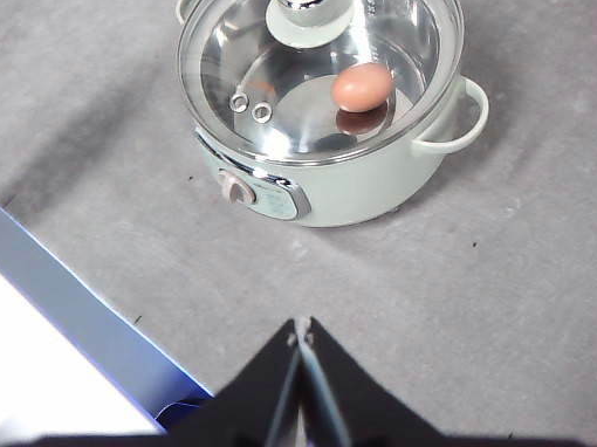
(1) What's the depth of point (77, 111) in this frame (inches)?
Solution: 24.9 inches
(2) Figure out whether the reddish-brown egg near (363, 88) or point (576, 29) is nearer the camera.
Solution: the reddish-brown egg near (363, 88)
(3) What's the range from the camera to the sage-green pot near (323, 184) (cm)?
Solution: 41.9 centimetres
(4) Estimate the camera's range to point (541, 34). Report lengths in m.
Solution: 0.574 metres
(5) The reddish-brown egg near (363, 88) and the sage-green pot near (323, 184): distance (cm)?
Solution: 9.6 centimetres
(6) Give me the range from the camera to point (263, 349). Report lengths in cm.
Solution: 11.1 centimetres
